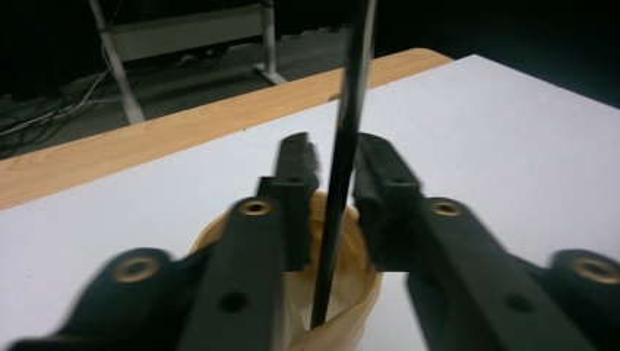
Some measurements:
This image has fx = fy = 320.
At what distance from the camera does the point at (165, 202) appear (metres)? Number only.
0.244

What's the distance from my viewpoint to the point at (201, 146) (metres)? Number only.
0.295

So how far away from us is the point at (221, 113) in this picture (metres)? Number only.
0.377

